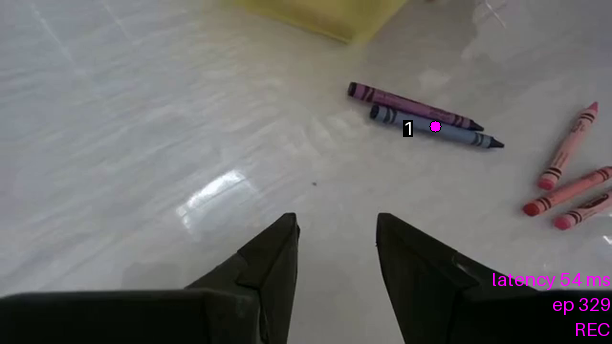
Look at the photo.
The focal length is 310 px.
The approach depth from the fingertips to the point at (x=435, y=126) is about 9.0 cm.
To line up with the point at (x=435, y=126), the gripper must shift right.
